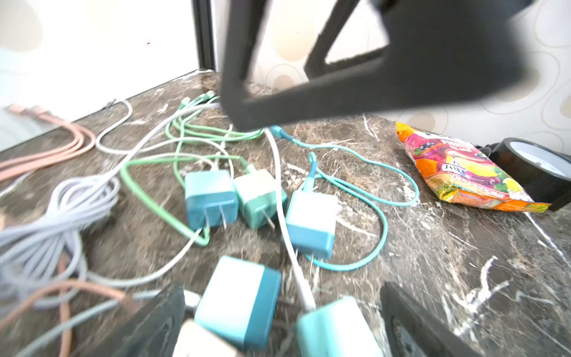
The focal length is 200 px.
Up or down in image to aim the jaws at the blue-and-white plug seen at (238, 297) ... down
the blue-and-white plug seen at (238, 297) depth ... 4.9 inches
